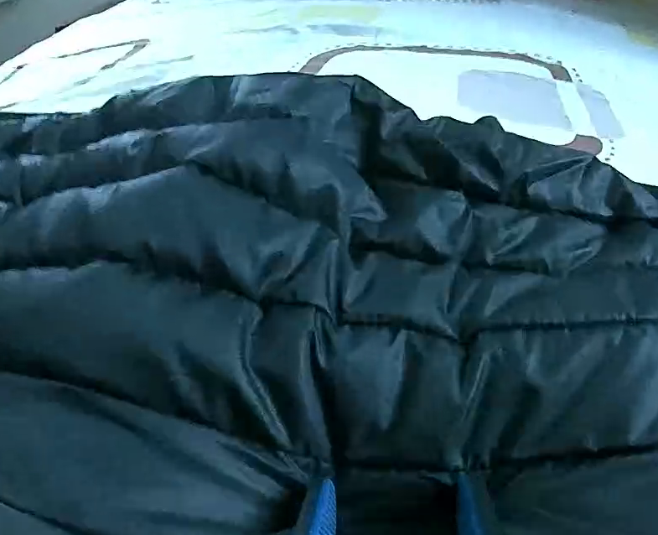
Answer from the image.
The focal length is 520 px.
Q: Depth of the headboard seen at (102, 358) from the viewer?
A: I can't tell, because I don't see any headboard.
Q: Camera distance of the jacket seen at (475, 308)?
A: Roughly 140 mm.
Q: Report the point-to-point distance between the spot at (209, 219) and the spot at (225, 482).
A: ~84 mm
